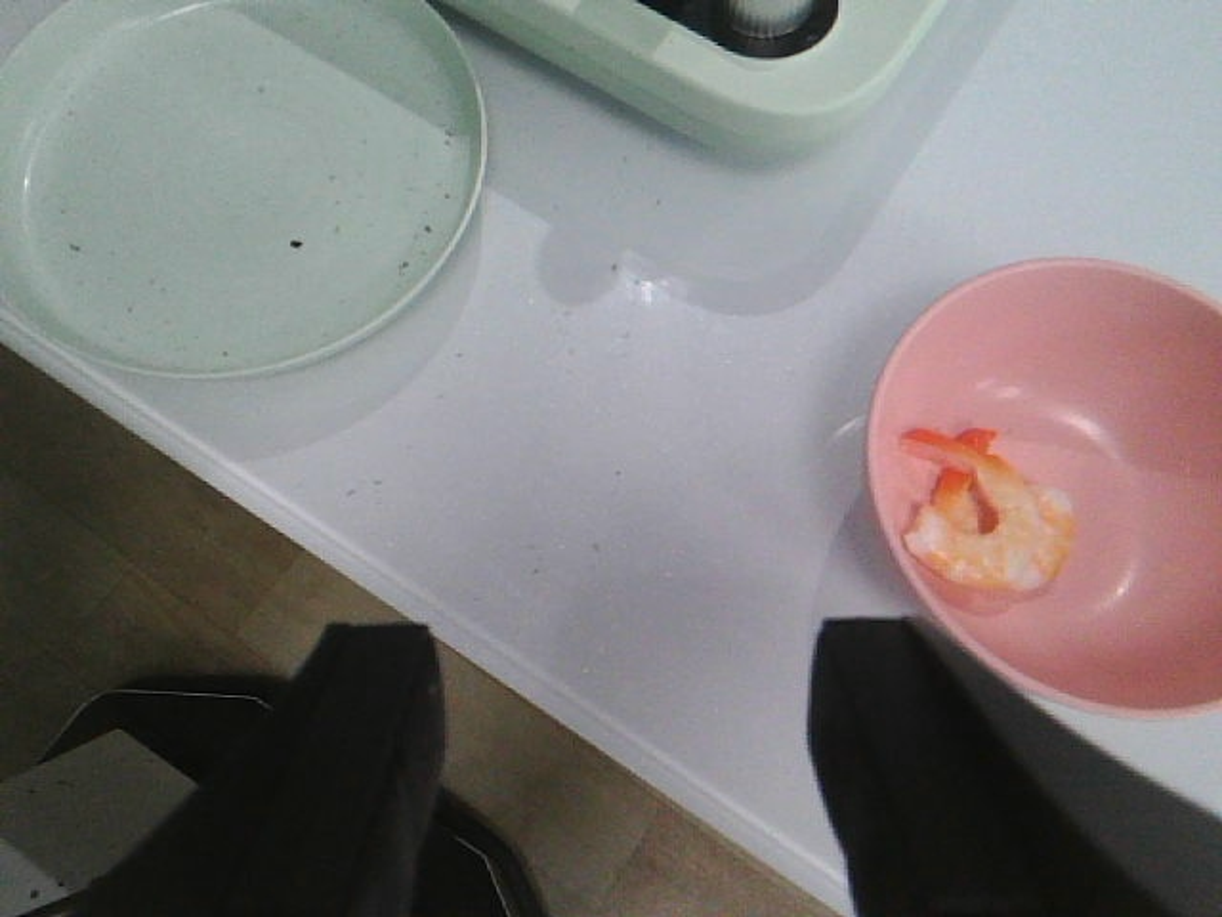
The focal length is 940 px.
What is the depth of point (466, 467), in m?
0.324
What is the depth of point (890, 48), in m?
0.314
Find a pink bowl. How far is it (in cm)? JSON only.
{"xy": [1089, 362], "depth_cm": 31.2}
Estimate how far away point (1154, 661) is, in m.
0.282
